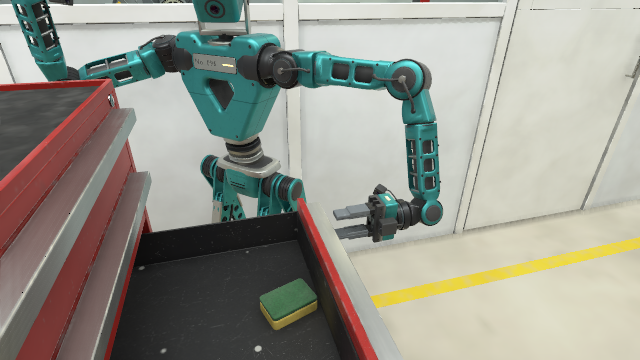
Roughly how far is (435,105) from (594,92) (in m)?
1.044

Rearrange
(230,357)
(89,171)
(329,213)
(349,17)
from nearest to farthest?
(89,171) → (230,357) → (349,17) → (329,213)

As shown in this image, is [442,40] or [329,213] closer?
[442,40]

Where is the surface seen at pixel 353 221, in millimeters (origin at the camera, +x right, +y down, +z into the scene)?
(190, 235, 2025)

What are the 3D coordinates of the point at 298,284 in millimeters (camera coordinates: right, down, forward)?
(-42, 206, 706)

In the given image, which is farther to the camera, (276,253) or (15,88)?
(276,253)

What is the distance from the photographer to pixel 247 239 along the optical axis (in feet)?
2.760

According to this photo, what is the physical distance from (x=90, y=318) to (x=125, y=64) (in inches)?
35.37

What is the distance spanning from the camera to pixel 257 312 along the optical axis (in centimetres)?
68.5

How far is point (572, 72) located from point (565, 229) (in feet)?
3.332

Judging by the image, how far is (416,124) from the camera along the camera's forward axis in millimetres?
768

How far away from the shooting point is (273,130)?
1.645 meters

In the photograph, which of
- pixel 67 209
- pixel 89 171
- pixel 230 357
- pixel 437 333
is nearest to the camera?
pixel 67 209

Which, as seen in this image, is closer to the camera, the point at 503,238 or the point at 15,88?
the point at 15,88

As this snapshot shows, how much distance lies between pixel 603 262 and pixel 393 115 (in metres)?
1.526

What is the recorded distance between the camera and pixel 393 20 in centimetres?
156.4

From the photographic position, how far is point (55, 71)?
97.0 cm

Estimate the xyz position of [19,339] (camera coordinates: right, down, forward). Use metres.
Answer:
(-0.199, 0.106, 0.237)

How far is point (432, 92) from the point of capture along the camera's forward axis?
1.782 metres

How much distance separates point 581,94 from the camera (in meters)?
2.056

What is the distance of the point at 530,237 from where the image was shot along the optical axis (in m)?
2.268

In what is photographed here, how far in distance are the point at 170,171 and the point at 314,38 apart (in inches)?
33.79

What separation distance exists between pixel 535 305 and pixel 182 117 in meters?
1.895
